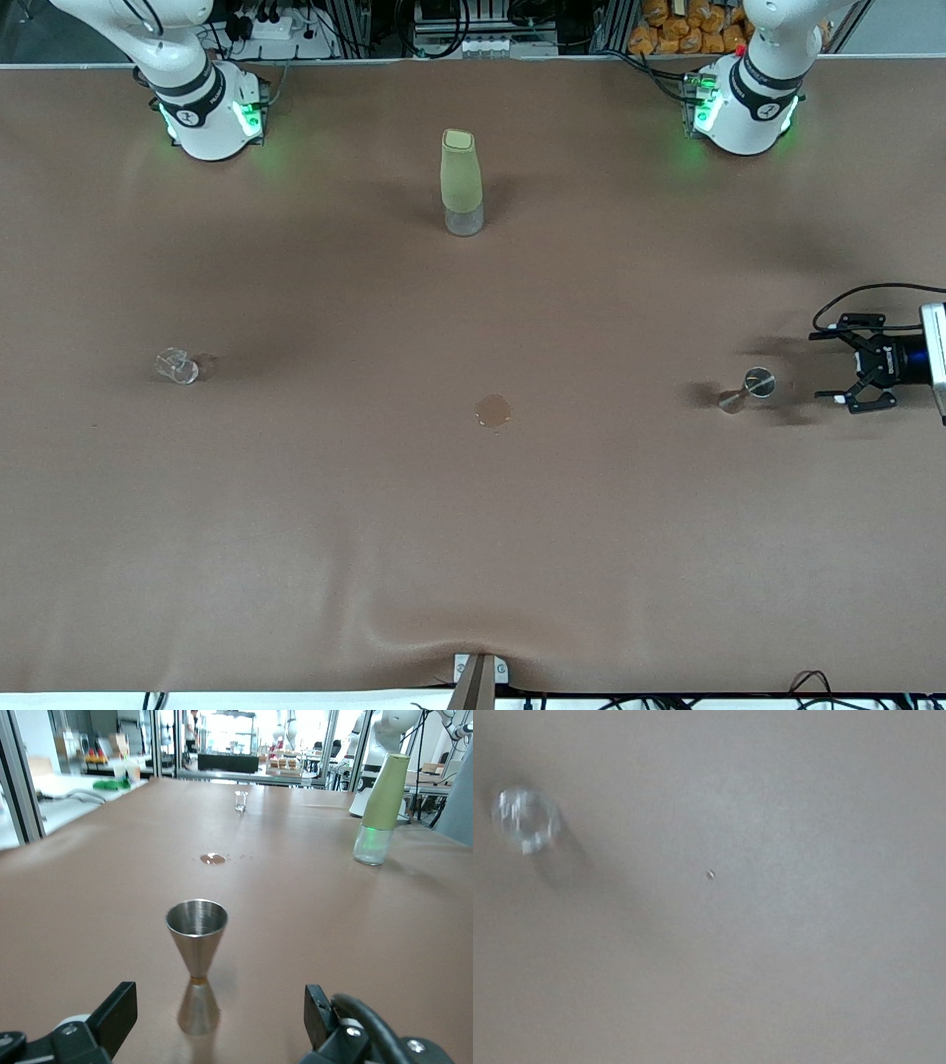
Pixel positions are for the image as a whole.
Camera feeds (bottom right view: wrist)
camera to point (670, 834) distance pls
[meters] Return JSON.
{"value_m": 0.577}

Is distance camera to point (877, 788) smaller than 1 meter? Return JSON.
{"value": true}

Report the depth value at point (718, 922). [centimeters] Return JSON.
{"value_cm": 59.3}

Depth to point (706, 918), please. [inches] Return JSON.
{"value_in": 23.3}

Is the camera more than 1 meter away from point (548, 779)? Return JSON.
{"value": false}

